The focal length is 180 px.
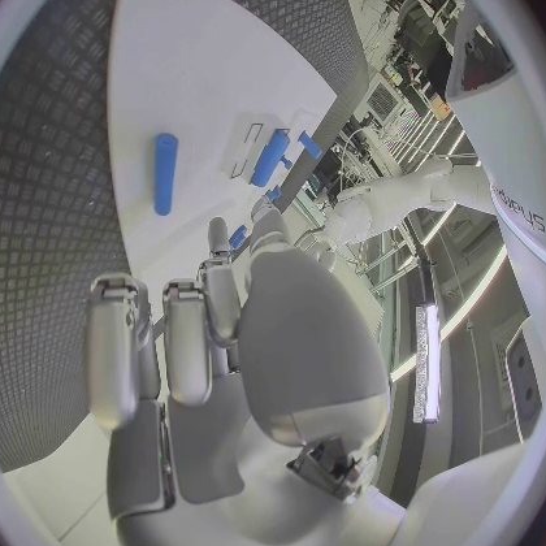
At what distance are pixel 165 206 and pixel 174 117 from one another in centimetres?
5.1

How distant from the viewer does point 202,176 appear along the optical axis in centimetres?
14.8

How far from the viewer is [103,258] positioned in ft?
0.33

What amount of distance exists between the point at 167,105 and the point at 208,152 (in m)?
0.06

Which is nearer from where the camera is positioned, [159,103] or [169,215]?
[159,103]

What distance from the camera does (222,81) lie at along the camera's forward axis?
0.292ft

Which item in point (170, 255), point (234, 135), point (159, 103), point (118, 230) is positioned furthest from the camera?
point (170, 255)

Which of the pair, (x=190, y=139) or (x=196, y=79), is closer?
(x=196, y=79)

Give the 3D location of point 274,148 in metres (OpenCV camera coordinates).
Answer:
(0.004, -0.108, 0.175)

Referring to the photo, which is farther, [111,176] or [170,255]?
[170,255]

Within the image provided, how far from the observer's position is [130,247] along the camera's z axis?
0.12 meters

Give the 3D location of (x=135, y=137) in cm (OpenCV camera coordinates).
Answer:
(-7.7, -6.2, 6.9)

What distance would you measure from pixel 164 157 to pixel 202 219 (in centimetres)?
12.8

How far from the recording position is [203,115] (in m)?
0.10

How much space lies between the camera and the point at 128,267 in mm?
139

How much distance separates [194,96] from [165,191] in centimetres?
5.4

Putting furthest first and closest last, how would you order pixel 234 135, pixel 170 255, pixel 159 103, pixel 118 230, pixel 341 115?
1. pixel 341 115
2. pixel 170 255
3. pixel 234 135
4. pixel 118 230
5. pixel 159 103

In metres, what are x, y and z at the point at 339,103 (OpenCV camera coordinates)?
(0.167, -0.320, 0.330)

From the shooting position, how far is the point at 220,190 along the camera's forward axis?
0.20 meters

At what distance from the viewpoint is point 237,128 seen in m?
0.14

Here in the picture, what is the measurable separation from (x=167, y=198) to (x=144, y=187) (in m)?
0.02

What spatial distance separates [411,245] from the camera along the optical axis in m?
1.14

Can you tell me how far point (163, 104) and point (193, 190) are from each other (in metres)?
0.08
